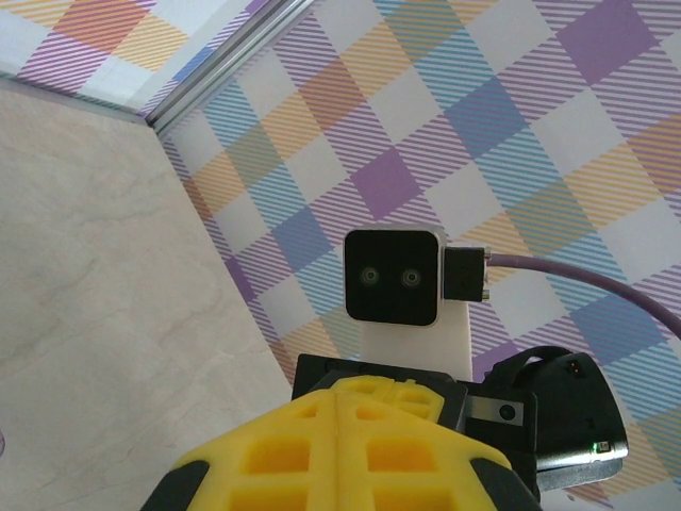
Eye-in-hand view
How much distance separates the camera from point (428, 331) in cm? Answer: 18.1 cm
From the camera's point of view, which is nearer: point (317, 308) or point (18, 114)? Answer: Point (18, 114)
Say which is nearer to the lens: point (417, 163) or point (44, 446). Answer: Point (44, 446)
